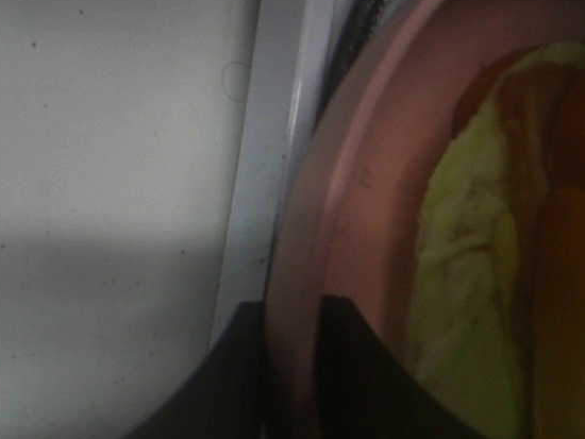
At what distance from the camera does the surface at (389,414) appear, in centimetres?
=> 7.5 cm.
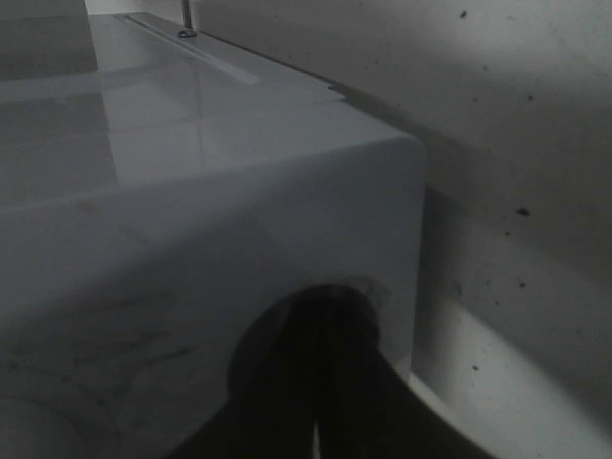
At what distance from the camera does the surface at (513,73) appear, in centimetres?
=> 10.4 cm.
